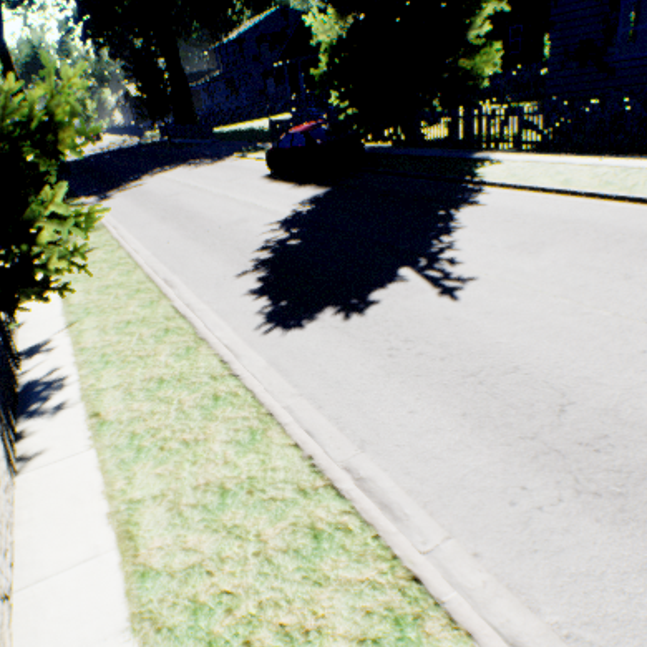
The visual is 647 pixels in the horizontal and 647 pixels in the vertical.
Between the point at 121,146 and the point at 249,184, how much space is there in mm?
46289

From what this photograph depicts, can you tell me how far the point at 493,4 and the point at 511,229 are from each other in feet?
44.4

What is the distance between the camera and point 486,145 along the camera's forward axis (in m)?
19.3

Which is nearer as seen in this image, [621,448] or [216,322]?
[621,448]

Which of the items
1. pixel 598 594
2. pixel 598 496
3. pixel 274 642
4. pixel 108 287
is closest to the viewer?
pixel 274 642

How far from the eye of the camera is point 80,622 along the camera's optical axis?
358 cm

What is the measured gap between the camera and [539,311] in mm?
7579

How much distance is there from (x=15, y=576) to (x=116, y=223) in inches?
650

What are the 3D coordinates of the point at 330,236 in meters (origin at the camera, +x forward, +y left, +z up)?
(12.66, -0.10, 1.94)

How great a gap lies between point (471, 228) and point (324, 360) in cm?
584

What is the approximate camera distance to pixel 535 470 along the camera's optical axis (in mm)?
4726

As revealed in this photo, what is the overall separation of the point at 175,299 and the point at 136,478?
536 cm

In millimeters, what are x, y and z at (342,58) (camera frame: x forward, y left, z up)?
(20676, -541, 9437)

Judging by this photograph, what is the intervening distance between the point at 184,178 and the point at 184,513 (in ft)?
79.7

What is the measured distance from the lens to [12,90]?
744 cm

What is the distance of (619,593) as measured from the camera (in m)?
3.56

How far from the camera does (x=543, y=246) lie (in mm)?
9898

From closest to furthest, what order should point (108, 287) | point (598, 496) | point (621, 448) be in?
point (598, 496), point (621, 448), point (108, 287)

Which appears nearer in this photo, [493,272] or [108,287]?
[493,272]

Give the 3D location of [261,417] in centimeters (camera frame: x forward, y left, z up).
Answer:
(585, 72, -107)

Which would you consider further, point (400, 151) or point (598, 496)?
point (400, 151)

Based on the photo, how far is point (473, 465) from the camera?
4.88 meters

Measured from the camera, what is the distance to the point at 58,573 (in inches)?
159
